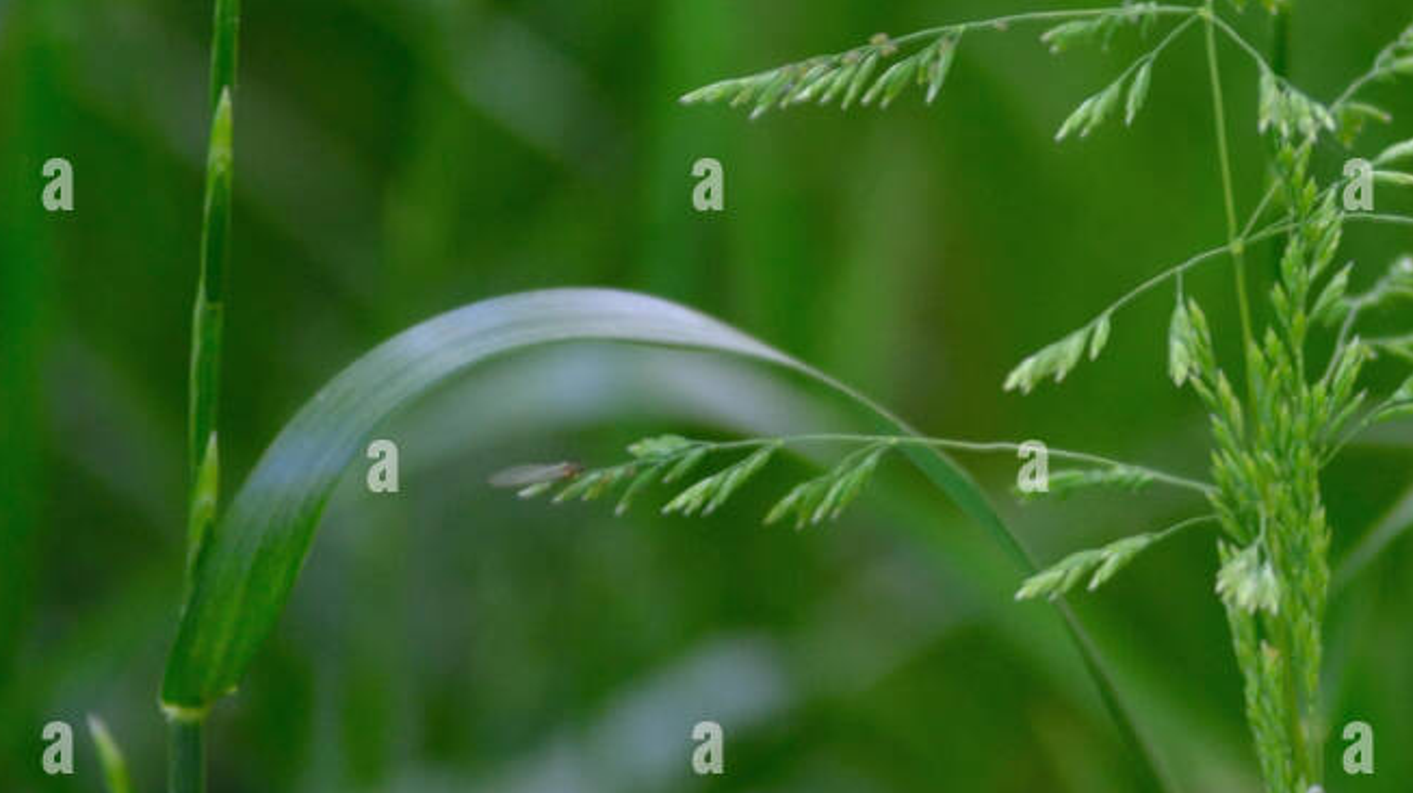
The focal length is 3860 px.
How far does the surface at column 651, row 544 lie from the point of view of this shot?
46.8 centimeters.
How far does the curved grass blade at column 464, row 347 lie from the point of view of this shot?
29.5 centimeters.
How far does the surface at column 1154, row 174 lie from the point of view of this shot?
47.9 centimeters.
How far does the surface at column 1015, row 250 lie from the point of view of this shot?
48.5 centimeters.
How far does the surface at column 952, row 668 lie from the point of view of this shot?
46.5 centimeters.
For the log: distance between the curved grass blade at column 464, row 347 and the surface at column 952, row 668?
18.1 centimeters.
